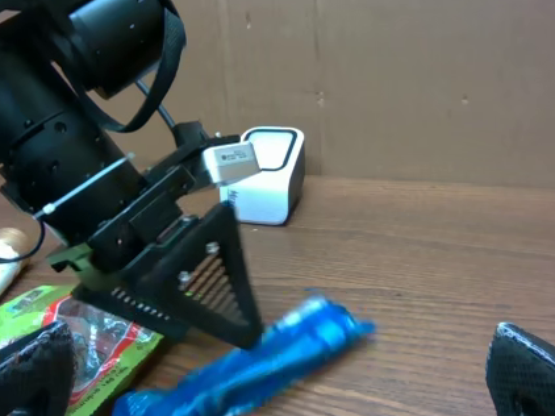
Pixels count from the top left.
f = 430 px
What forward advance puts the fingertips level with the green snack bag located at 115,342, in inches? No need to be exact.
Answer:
That'd be 7 in.
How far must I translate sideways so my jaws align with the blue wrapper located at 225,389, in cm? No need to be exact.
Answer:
From here, 3 cm left.
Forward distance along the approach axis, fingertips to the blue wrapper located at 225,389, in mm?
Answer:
117 mm or so.
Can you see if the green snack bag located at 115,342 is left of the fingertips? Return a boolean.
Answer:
True
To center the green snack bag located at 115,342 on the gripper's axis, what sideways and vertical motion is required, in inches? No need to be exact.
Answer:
You'd move 5 in left and 7 in down.
